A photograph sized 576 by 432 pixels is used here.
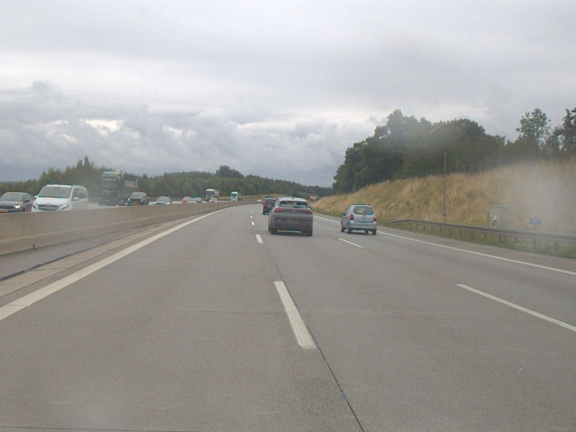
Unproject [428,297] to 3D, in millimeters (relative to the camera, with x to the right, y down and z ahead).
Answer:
(2266, 1255, 12178)

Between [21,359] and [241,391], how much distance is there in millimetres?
2275

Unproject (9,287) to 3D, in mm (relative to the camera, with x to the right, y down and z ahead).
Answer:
(-4537, 1114, 11796)

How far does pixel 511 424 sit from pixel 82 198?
114 feet

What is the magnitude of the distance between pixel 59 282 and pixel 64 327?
4.14 meters

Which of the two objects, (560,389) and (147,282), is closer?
(560,389)

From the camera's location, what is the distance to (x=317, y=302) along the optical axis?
11.1 meters

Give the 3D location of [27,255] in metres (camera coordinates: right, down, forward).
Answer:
(-6.33, 0.92, 17.56)

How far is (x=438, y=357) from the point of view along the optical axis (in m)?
7.47

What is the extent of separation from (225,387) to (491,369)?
8.64 feet

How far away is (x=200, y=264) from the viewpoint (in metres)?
16.4

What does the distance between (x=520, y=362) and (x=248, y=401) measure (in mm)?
3123

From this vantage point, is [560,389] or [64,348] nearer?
[560,389]

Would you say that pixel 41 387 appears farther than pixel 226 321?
No

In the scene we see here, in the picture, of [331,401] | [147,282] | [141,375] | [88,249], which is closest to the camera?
[331,401]

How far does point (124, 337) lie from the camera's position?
7890 millimetres

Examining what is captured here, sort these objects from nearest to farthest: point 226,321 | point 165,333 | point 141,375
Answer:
point 141,375 → point 165,333 → point 226,321

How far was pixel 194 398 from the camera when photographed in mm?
5632

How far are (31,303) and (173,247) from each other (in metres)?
11.3

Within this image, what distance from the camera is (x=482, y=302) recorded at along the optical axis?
38.7 ft

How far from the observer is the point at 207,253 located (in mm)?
19557

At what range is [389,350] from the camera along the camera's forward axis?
768cm

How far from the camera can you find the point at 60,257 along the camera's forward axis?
1732cm
